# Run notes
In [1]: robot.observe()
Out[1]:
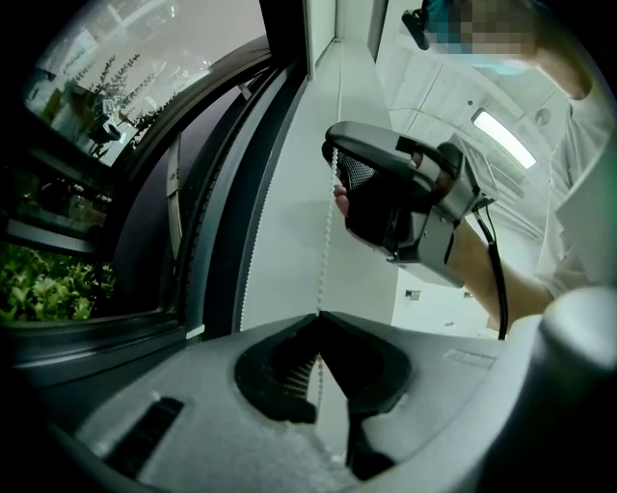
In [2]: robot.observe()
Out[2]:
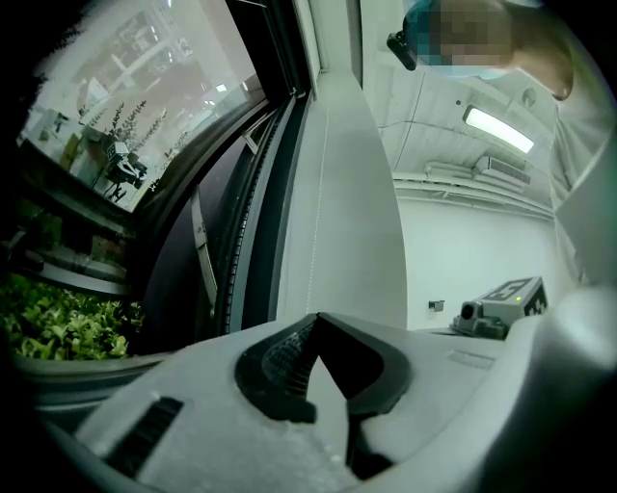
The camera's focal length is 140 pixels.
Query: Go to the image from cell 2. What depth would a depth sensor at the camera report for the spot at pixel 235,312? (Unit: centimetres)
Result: 19 cm
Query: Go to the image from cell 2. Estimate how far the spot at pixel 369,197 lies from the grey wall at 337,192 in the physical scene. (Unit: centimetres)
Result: 7 cm
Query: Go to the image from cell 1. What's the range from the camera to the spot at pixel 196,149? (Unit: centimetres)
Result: 24 cm
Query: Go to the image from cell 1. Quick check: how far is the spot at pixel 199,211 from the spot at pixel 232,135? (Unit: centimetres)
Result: 12 cm
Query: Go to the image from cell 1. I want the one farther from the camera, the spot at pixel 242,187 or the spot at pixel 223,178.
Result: the spot at pixel 242,187
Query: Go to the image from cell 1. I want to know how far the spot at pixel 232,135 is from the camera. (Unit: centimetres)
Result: 17 cm
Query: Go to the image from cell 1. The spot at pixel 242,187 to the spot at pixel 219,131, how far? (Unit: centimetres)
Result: 17 cm
